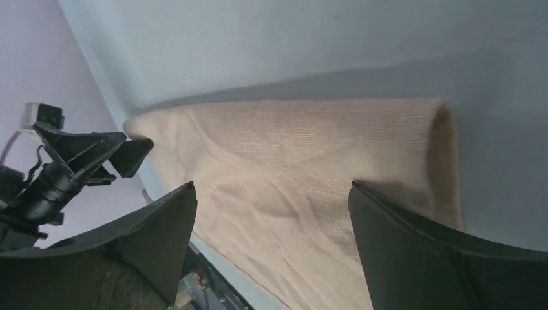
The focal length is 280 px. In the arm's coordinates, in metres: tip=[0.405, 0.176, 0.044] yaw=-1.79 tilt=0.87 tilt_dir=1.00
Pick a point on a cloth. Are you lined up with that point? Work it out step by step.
Cloth: at (273, 156)
Where the gripper would land if lowered straight down: (305, 167)
Error right in the image ≈ -0.027 m
Error up in the image ≈ -0.006 m (measured parallel to the ground, though from here the point appears above the landing spot)
Image right, in the arm's axes = (cos(yaw), sin(yaw)) = (cos(-1.79), sin(-1.79)) = (-0.217, -0.976)
Image up, in the arm's axes = (-sin(yaw), cos(yaw)) = (0.976, -0.217)
Move = error right * image right + error up * image up = -0.027 * (-0.217, -0.976) + (-0.006) * (0.976, -0.217) = (0.000, 0.028) m
Goal = tip + move = (0.405, 0.176) + (0.000, 0.028) = (0.405, 0.204) m
Length of the move = sqrt(0.000^2 + 0.028^2) = 0.028 m
Lined up (within 0.02 m)? 0.028 >= 0.02, so no
